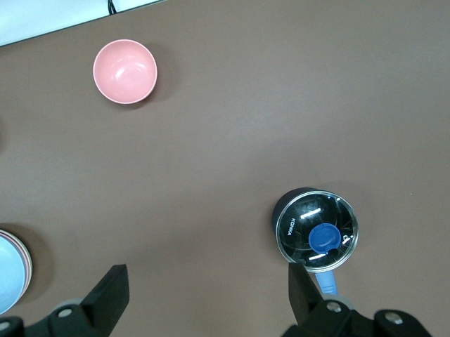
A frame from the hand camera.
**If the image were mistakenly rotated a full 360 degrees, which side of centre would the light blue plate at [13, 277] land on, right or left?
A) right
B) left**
B)

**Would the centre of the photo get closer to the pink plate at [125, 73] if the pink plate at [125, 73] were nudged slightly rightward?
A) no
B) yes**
B)

